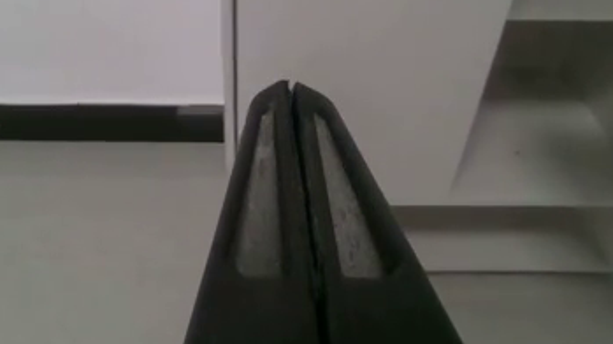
Input: Next: the spot at pixel (406, 132) or the spot at pixel (60, 50), which is closer to the camera?
Output: the spot at pixel (406, 132)
Input: How far are the spot at pixel (157, 318) and the spot at pixel (406, 132) from each other? I need it in centimeters. No need to be exact.
Output: 31 centimeters
Input: What's the camera's distance to the spot at pixel (134, 150)? I need it in centimeters. No need to be exact.
Output: 76 centimeters
Input: Which of the spot at pixel (157, 318) and the spot at pixel (204, 44) is at the front, depth-wise?
Output: the spot at pixel (157, 318)
Input: camera to the spot at pixel (564, 339) distance pls
I need it in centimeters. No need to be exact.
Output: 63 centimeters
Input: Could you estimate how far the spot at pixel (531, 262) is from the camera? I need it in centimeters. No need to be exact.
Output: 68 centimeters
Input: Kindly provide the distance between the spot at pixel (60, 50) and the spot at pixel (531, 262). I need it in centimeters. No need to be exact.
Output: 60 centimeters
